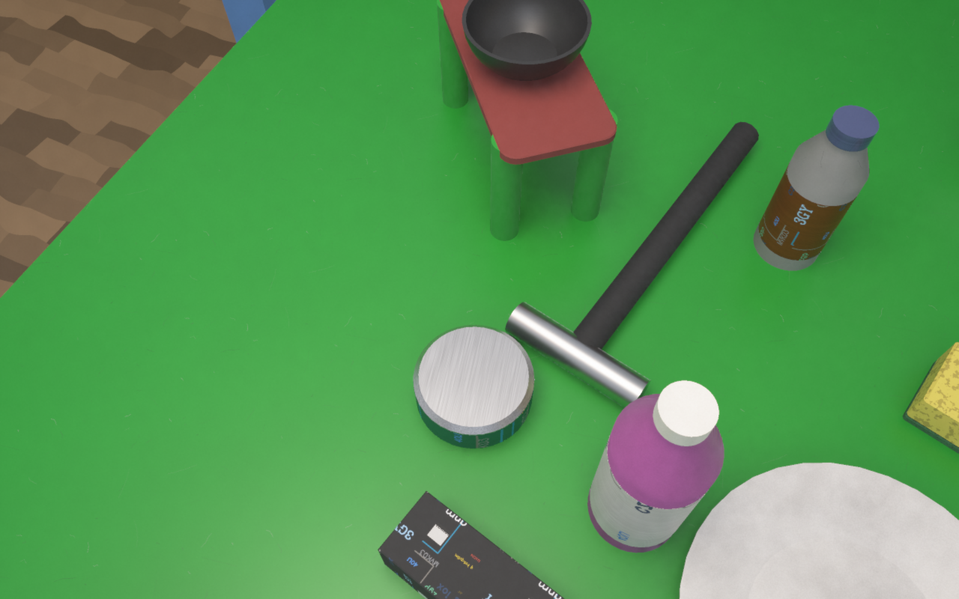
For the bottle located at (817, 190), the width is 0.052 metres.
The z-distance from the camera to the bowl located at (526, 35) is 0.611 metres.
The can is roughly 0.083 metres across.
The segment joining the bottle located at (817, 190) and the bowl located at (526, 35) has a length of 0.246 metres.
